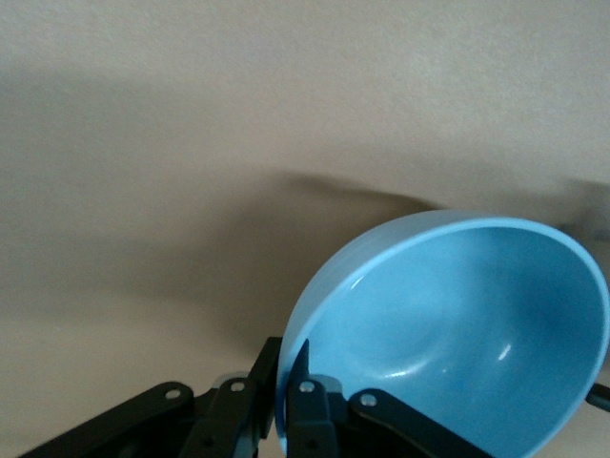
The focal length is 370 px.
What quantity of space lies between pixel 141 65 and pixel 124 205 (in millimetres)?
76

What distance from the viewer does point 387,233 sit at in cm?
12.5

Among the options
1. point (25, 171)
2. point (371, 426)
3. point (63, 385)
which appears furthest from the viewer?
point (63, 385)

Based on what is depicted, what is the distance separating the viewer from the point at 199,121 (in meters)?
0.20

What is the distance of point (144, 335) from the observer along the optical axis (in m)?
0.24

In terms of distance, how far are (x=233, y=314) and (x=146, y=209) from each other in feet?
0.28

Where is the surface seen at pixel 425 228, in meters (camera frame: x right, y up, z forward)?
(0.037, 0.001, 0.116)

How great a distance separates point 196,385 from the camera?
10.26 inches

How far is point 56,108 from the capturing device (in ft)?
0.62

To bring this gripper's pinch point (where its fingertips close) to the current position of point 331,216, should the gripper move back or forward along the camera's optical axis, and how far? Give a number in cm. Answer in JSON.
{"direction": "forward", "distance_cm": 5.8}

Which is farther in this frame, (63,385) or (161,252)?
(63,385)

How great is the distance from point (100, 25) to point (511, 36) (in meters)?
0.21

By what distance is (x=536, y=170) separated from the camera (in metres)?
0.22

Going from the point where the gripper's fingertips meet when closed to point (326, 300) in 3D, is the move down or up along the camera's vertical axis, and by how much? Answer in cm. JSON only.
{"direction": "up", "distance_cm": 4.2}

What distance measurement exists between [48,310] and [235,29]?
0.666 ft

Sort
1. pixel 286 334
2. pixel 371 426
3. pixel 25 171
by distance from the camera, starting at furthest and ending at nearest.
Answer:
pixel 25 171
pixel 286 334
pixel 371 426

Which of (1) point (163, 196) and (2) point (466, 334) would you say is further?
(1) point (163, 196)

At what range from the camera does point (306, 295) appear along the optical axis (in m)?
0.13

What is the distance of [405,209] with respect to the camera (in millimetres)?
225

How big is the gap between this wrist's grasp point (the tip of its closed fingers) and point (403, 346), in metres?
0.06

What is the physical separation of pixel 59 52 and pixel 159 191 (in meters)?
0.08

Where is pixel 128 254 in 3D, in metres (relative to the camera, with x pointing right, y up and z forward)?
(-0.108, -0.013, 0.221)

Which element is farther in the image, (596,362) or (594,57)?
(594,57)

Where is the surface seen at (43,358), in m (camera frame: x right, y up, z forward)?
(-0.176, -0.083, 0.243)

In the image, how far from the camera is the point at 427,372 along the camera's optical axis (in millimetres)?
183

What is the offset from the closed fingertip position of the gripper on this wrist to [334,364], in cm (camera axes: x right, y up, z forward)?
(2.3, 0.1, 0.9)

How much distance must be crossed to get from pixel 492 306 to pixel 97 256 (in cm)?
21.9
